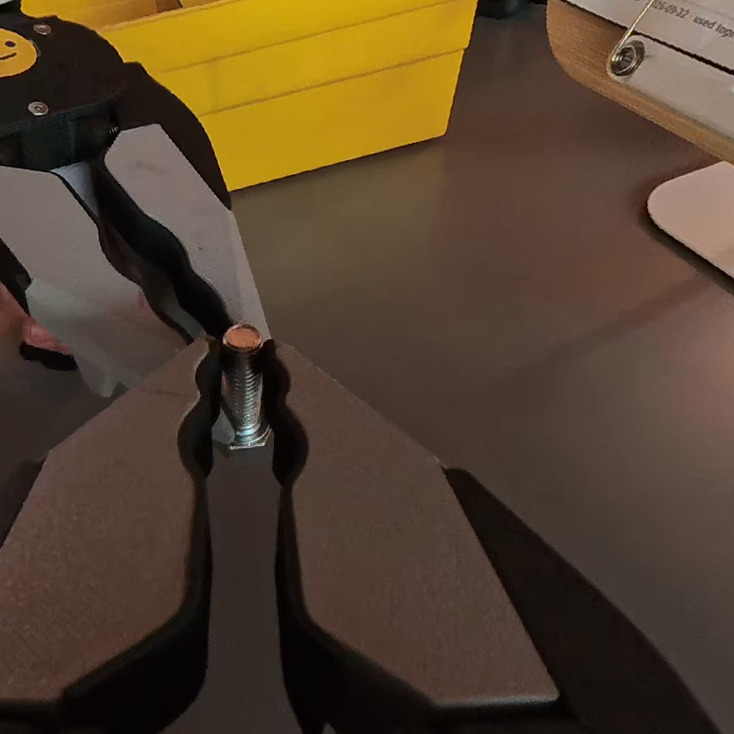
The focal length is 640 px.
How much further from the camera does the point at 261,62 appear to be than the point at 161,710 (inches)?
10 inches more distance.
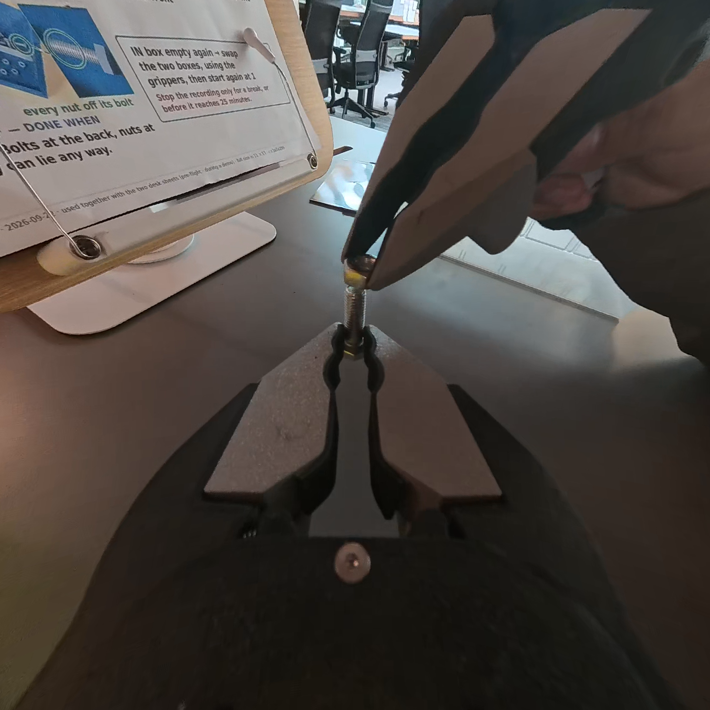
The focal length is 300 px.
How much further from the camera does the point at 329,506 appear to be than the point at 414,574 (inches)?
5 inches more distance.
